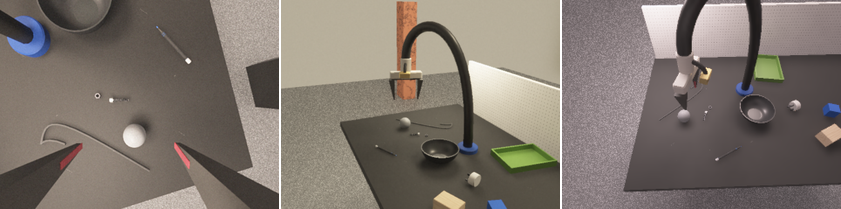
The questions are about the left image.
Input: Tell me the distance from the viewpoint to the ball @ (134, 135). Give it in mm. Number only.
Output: 243
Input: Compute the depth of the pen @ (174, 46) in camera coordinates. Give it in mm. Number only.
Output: 273
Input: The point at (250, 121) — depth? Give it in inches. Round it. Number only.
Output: 48
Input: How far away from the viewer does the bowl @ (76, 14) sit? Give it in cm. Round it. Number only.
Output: 27
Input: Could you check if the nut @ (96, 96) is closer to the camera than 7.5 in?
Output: no
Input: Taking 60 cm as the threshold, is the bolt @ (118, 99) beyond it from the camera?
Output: no
